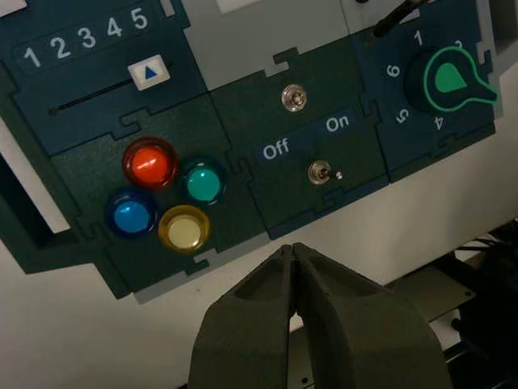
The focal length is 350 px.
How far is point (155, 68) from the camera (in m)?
0.190
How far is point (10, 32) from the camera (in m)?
0.181
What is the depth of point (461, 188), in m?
0.390
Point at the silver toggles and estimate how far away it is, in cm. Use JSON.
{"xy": [294, 98], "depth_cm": 22.9}
